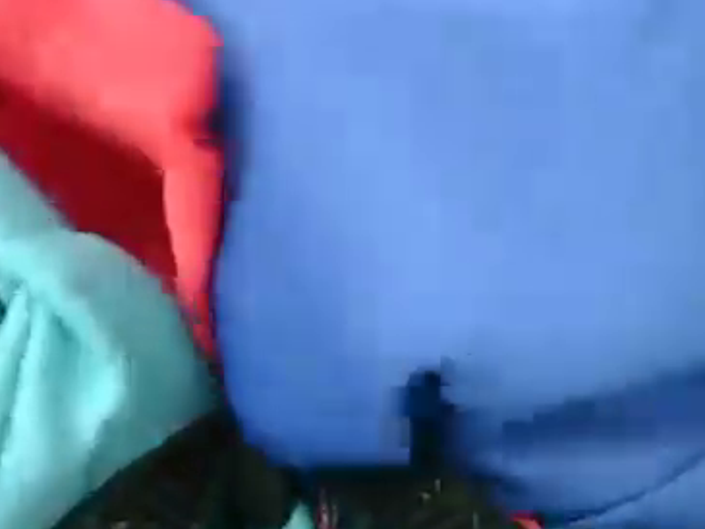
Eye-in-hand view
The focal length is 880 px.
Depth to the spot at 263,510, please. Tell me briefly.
Roughly 11.8 centimeters from the viewpoint.

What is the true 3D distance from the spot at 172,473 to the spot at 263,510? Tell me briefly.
It comes to 1.6 centimeters.

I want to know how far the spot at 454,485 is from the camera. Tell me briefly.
10.8 centimeters or so.

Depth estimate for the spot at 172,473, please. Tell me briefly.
Roughly 10.8 centimeters.

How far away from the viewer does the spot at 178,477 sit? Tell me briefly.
Roughly 10.8 centimeters from the viewpoint.

